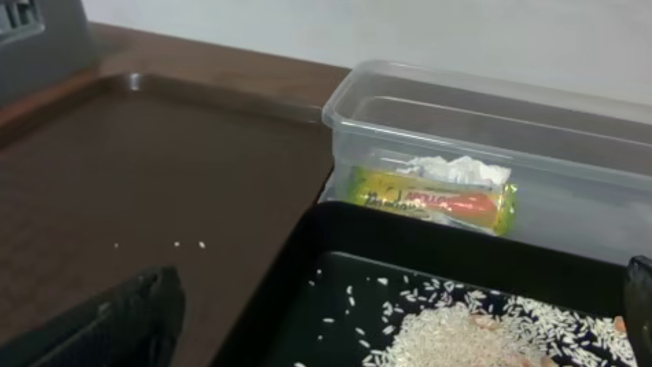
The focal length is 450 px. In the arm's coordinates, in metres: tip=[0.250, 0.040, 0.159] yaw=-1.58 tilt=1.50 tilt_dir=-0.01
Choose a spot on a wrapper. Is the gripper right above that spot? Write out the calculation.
Wrapper: at (431, 194)
Where the gripper would land: below the picture
Offset right in the picture ≈ 0.039 m
Offset up in the picture ≈ 0.220 m
Picture right, in the arm's axes = (cos(yaw), sin(yaw)) = (cos(-1.58), sin(-1.58)) = (-0.009, -1.000)
Picture up, in the arm's axes = (-sin(yaw), cos(yaw)) = (1.000, -0.009)
Move = offset right * picture right + offset up * picture up = 0.039 * (-0.009, -1.000) + 0.220 * (1.000, -0.009) = (0.220, -0.041) m
New position = tip + move = (0.250, 0.040) + (0.220, -0.041) = (0.470, -0.001) m
Distance to move = sqrt(0.220^2 + (-0.041)^2) = 0.224 m
Lined up (within 0.02 m)? 0.224 >= 0.02, so no
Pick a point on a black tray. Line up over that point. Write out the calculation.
Black tray: at (369, 228)
Where the gripper would land: below the picture
Offset right in the picture ≈ -0.007 m
Offset up in the picture ≈ 0.179 m
Picture right, in the arm's axes = (cos(yaw), sin(yaw)) = (cos(-1.58), sin(-1.58)) = (-0.009, -1.000)
Picture up, in the arm's axes = (-sin(yaw), cos(yaw)) = (1.000, -0.009)
Move = offset right * picture right + offset up * picture up = -0.007 * (-0.009, -1.000) + 0.179 * (1.000, -0.009) = (0.179, 0.005) m
New position = tip + move = (0.250, 0.040) + (0.179, 0.005) = (0.429, 0.045) m
Distance to move = sqrt(0.179^2 + 0.005^2) = 0.179 m
Lined up already (within 0.02 m)? 0.179 >= 0.02, so no
